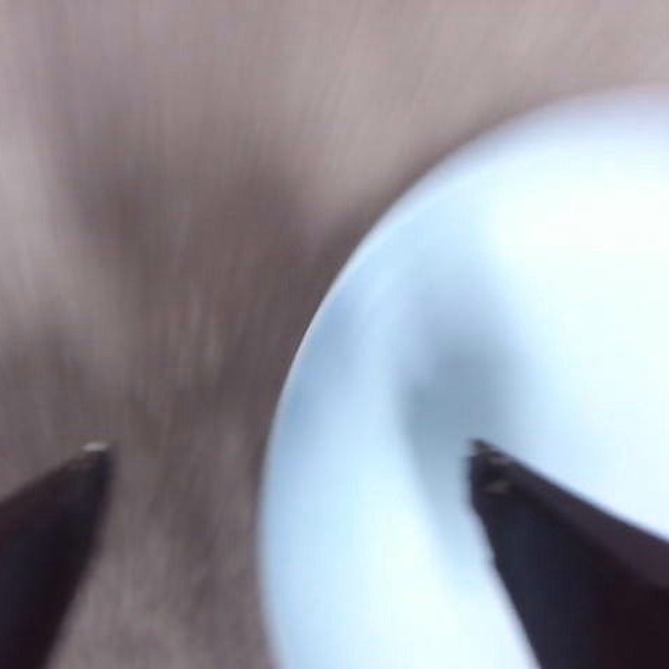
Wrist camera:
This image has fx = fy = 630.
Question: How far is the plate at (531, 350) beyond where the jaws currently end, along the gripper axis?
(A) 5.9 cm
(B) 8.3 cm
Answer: A

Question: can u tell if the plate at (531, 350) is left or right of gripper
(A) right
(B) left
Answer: A

